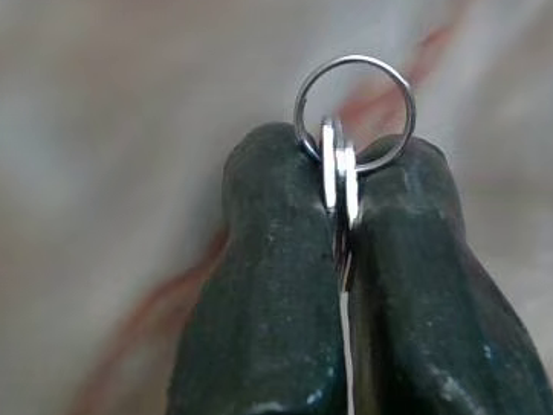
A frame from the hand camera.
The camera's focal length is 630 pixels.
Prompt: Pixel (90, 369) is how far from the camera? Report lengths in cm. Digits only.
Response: 11.0

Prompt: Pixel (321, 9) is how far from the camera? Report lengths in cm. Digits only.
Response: 12.6

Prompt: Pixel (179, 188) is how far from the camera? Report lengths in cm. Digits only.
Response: 11.2

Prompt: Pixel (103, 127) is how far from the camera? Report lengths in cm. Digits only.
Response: 9.8

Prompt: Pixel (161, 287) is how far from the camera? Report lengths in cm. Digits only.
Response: 11.7

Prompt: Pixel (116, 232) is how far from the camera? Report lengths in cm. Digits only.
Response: 10.6

